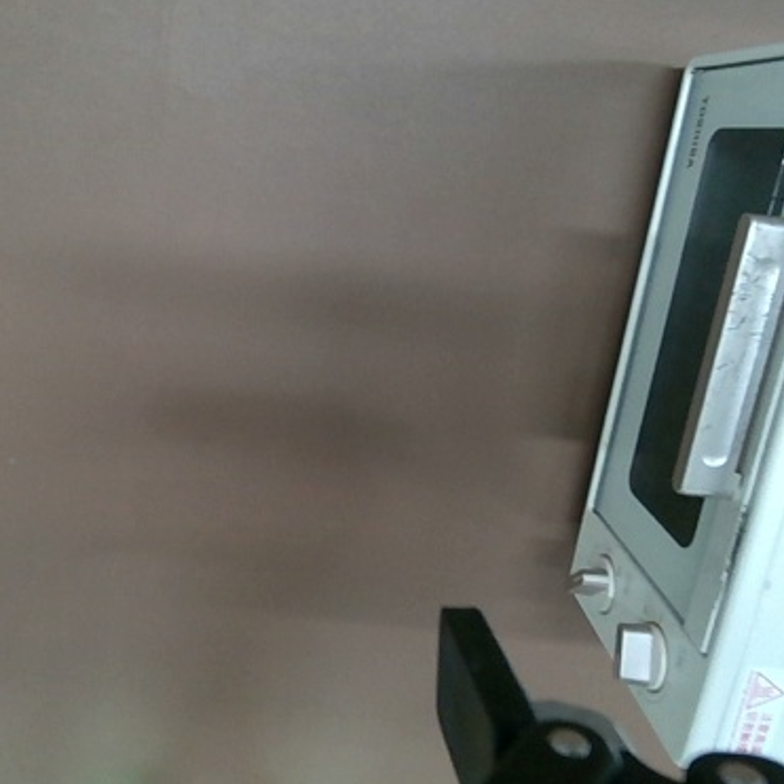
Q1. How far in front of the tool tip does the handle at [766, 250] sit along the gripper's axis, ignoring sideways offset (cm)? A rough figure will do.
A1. approximately 21 cm

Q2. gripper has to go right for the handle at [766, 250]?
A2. yes

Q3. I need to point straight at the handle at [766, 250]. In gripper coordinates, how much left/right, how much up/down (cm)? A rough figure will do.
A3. 23 cm right, 6 cm up

